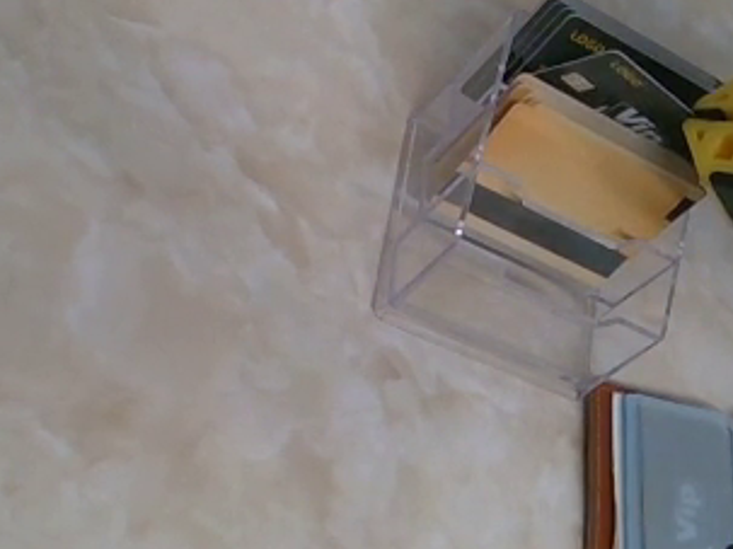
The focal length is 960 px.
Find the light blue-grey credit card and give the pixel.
<688, 484>
